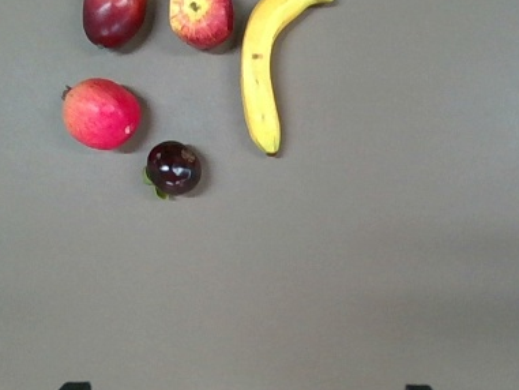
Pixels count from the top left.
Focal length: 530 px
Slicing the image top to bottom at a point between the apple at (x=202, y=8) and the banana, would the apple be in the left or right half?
Left
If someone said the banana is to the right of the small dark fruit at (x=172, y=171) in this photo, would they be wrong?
No
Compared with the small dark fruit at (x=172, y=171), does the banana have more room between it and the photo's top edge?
No
